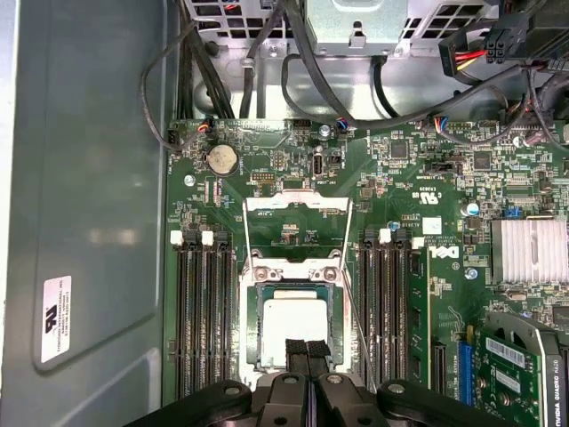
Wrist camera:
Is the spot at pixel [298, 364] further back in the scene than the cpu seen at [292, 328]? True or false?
false

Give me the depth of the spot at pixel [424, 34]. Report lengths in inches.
10

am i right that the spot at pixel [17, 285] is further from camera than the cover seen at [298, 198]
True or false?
false

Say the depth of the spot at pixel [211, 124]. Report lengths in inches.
9

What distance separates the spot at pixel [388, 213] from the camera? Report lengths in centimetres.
24

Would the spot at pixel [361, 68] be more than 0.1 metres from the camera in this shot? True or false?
true

